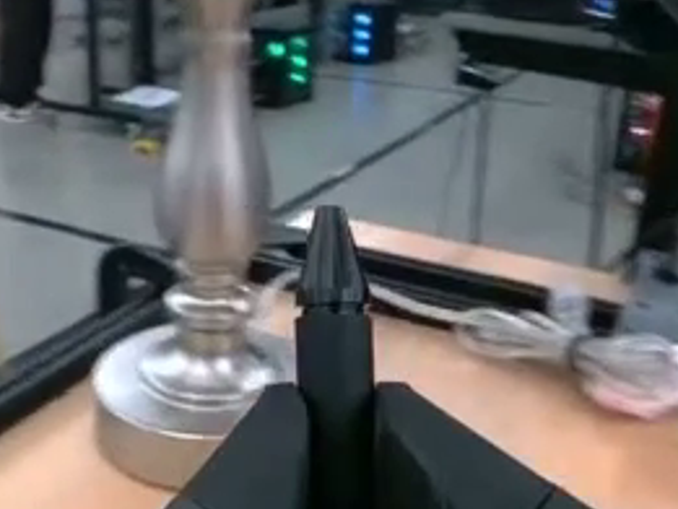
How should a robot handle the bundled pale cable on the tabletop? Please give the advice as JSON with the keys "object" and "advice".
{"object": "bundled pale cable", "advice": "Grip the bundle gently and avoid pulling on the cable or snagging its loops."}
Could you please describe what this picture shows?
A black gripper is in front of a light wood-coloured tabletop that holds a shiny silver base with a turned column and a bundled pale cable, with a grey floor and equipment showing coloured lights in the background.
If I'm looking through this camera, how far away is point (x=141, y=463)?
Roughly 41.2 cm.
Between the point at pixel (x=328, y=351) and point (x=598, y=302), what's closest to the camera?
The point at pixel (x=328, y=351).
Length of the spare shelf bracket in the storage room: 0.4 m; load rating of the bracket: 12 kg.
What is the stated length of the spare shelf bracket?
The stated length of the spare shelf bracket is 0.4 m.
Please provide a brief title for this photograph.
Silver Lamp-Like Base on a Tabletop
